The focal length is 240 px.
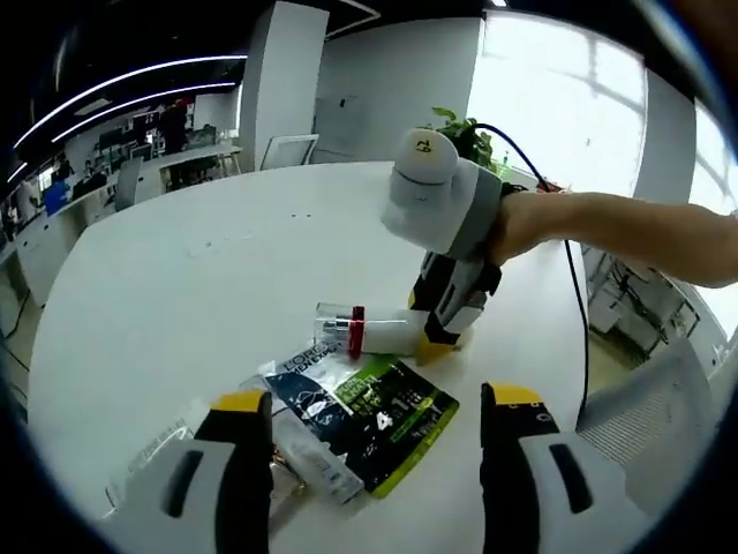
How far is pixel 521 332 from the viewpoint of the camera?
29.3cm

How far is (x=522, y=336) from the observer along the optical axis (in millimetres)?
287

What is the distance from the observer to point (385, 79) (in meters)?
2.183

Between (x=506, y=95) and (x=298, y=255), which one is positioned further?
(x=506, y=95)

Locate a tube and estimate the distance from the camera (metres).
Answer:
[317,469], 0.117 metres

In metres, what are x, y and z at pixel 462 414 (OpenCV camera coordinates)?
(0.083, 0.129, 0.192)

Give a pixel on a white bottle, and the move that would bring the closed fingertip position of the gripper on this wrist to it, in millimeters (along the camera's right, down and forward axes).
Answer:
(381, 330), offset (9, 1, 106)

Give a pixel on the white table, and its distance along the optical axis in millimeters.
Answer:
[208, 254], 344 millimeters

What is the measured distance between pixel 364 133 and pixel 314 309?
3028mm

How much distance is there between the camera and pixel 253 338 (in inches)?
9.17

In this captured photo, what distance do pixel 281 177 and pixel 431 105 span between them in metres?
2.136

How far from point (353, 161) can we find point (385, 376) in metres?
3.227

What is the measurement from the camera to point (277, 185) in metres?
0.700

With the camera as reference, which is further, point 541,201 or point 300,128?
point 300,128

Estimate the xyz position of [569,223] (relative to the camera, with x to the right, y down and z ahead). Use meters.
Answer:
(0.139, -0.038, 0.131)

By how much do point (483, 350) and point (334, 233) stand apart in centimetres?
33.0

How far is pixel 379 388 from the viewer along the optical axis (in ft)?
0.676

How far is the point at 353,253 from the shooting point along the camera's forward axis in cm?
40.3

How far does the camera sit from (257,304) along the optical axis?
276 millimetres

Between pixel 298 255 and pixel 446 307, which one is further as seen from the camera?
pixel 298 255
